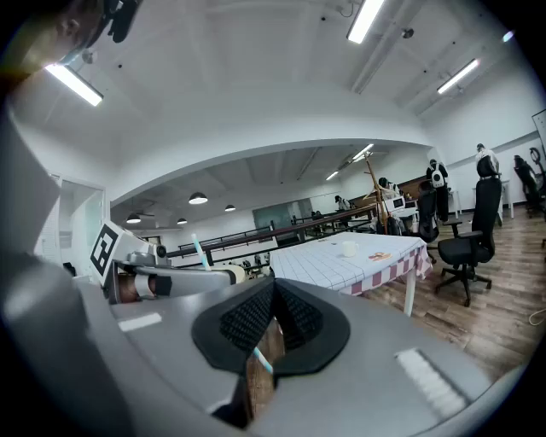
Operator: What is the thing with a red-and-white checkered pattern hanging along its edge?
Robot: A table covered with a cloth
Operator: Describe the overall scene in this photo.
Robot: This is a wide, fisheye view of a bright indoor room with white walls and ceiling lights, seen past the gray body and black jaws of a gripper. Various furnishings and equipment stand around the room, and a railing runs across the background.
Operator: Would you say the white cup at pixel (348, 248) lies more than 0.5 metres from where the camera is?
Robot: Yes.
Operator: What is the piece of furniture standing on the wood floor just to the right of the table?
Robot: It is a black office chair on a wheeled base.
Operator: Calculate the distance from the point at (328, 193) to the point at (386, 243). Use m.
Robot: Just about 5.93 metres.
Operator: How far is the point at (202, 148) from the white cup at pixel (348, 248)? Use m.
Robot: About 2.08 metres apart.
